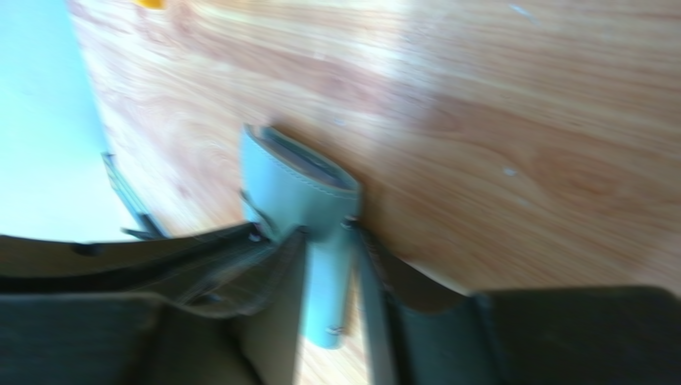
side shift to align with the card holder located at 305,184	left 1.2 cm
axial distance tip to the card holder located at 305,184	1.0 cm
